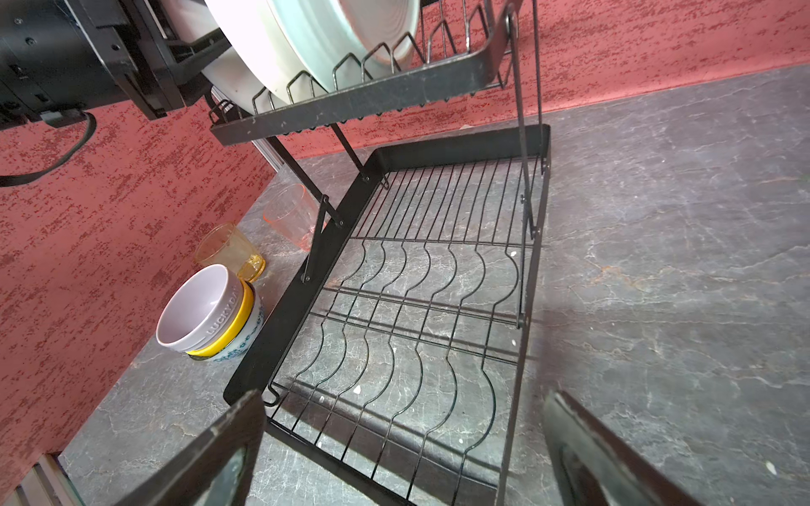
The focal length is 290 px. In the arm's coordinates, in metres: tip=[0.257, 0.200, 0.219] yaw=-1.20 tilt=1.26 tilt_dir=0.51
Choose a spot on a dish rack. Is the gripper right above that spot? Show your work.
Dish rack: at (386, 353)
Spot straight below the gripper: (499, 480)
Error right in the picture ≈ -0.103 m
Error up in the picture ≈ 0.117 m
Picture right, in the arm's axes = (cos(yaw), sin(yaw)) = (cos(-1.20), sin(-1.20)) = (0.362, -0.932)
Picture up, in the arm's axes = (-sin(yaw), cos(yaw)) = (0.932, 0.362)
Move = error right × picture right + error up × picture up = -0.103 × (0.362, -0.932) + 0.117 × (0.932, 0.362) = (0.072, 0.138) m
Goal = tip + move = (0.257, 0.200) + (0.072, 0.138) = (0.329, 0.338) m
Distance to move = √(0.072² + 0.138²) = 0.156 m
Lined up (within 0.02 m)? 0.156 ≥ 0.02, so no
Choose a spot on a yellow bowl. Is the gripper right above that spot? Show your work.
Yellow bowl: at (243, 313)
Spot straight below the gripper: (499, 480)
Error right in the picture ≈ -0.289 m
Error up in the picture ≈ 0.179 m
Picture right, in the arm's axes = (cos(yaw), sin(yaw)) = (cos(-1.20), sin(-1.20)) = (0.362, -0.932)
Picture up, in the arm's axes = (-sin(yaw), cos(yaw)) = (0.932, 0.362)
Move = error right × picture right + error up × picture up = -0.289 × (0.362, -0.932) + 0.179 × (0.932, 0.362) = (0.062, 0.334) m
Goal = tip + move = (0.257, 0.200) + (0.062, 0.334) = (0.319, 0.534) m
Distance to move = √(0.062² + 0.334²) = 0.340 m
Lined up (within 0.02 m)? 0.340 ≥ 0.02, so no
